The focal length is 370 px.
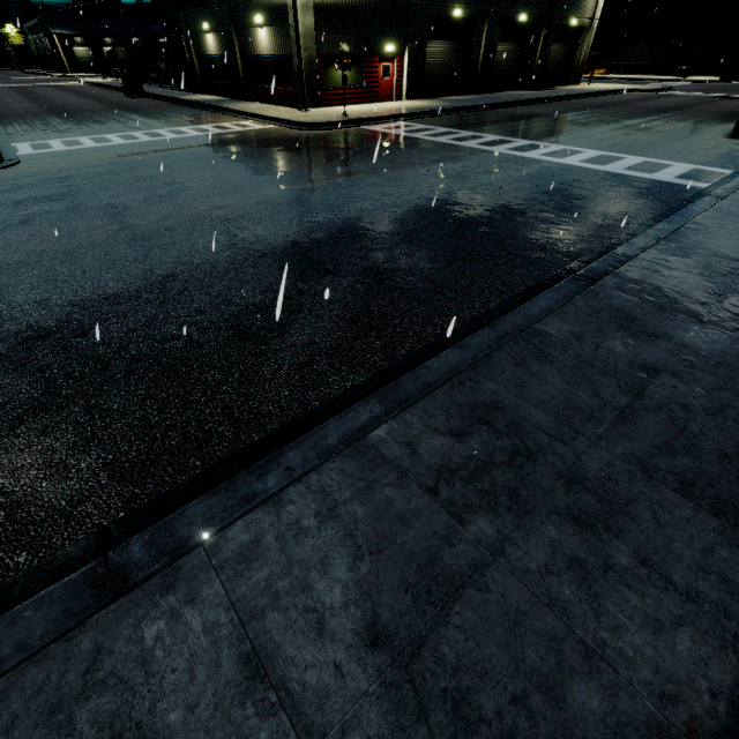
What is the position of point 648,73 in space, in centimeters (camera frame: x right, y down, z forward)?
(4505, -4784, 5969)

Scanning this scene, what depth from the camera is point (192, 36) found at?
2870 cm

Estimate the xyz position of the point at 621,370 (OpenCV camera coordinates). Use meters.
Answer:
(2.53, 0.01, 3.71)

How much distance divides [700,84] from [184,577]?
64.3 meters

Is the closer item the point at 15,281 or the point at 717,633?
the point at 717,633

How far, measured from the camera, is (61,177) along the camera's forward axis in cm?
1075

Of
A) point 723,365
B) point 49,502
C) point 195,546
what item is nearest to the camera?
point 195,546

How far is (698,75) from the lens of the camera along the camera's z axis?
55688 mm

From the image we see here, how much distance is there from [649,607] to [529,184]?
10.5 m

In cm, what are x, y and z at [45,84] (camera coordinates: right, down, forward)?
(-3986, -3503, 4547)

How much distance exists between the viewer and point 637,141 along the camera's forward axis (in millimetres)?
14852

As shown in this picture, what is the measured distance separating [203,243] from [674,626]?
7.84 m

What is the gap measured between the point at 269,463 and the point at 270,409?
921mm

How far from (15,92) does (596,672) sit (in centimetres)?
5628

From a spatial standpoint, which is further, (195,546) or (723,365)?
(723,365)

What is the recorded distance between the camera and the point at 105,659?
1.94m

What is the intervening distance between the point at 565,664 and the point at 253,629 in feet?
5.46

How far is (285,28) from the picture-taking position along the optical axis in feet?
67.2

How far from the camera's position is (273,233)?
729 cm

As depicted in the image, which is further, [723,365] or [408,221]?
[408,221]

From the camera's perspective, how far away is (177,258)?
6430 millimetres

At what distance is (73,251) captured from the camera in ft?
21.9

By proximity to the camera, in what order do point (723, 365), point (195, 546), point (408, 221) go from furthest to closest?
point (408, 221), point (723, 365), point (195, 546)
